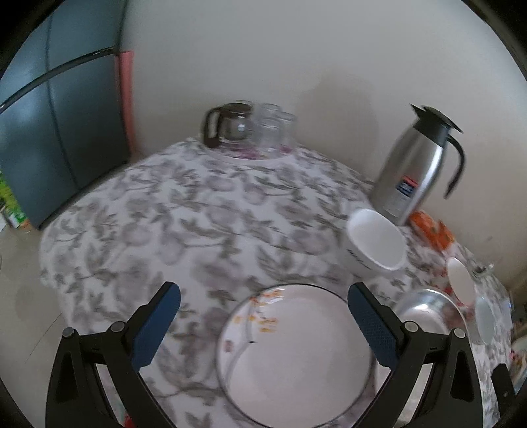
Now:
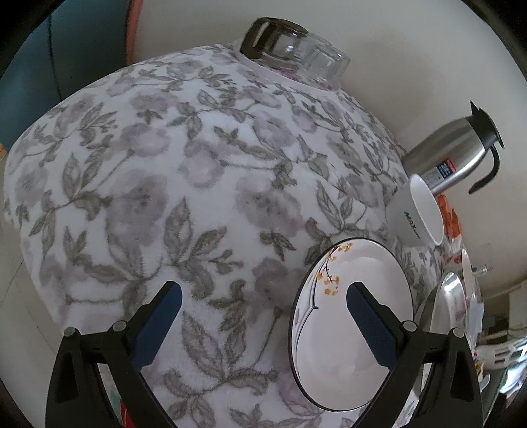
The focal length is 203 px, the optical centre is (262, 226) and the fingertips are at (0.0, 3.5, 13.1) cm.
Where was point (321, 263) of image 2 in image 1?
[248, 308]
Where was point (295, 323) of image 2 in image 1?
[228, 353]
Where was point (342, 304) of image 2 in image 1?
[279, 338]
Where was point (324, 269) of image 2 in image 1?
[256, 312]
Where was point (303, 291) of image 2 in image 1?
[231, 329]
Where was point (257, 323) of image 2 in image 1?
[205, 351]
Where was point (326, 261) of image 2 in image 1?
[254, 306]
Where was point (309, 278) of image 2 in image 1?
[234, 320]
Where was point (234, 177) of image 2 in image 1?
[192, 255]
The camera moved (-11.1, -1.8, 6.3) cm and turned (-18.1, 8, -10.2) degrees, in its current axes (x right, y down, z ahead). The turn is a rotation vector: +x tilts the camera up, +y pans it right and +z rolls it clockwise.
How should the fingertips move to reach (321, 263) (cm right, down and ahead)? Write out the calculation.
Match in image 1: (248, 308)
Lens distortion: small
With the camera's turn undone = (248, 308) rotated by (18.1, -8, 10.2) degrees = (213, 235)
Shift in x = 213 - 321 = -108 px
Pixels from centre = 213 - 262 = -49 px
Depth = (focal length * move right - pixels from centre * move ahead) / shift = (203 * (-11.1) - (-49) * 6.3) / (-108) = (-2253.3 - (-308.7)) / (-108) = -1944.6 / (-108) = 18.0 cm
Right of the camera ≈ 5.5 cm
Down from the camera ≈ 3.4 cm
From the fingertips = (right, down, depth) - fingertips = (5.5, 3.4, 18.0) - (0.0, 3.5, 13.1) = (5.5, -0.1, 4.9) cm
Would closing now pinch that exact spot? no
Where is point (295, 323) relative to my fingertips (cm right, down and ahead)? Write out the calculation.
Match in image 1: (228, 353)
Lens distortion: too large to triangulate
Depth by eye ≈ 14.5 cm
Right of the camera ≈ 2.6 cm
Down from the camera ≈ 7.6 cm
From the fingertips = (right, down, depth) - fingertips = (2.6, 7.6, 14.5) - (0.0, 3.5, 13.1) = (2.6, 4.1, 1.4) cm
Would closing now pinch that exact spot? no
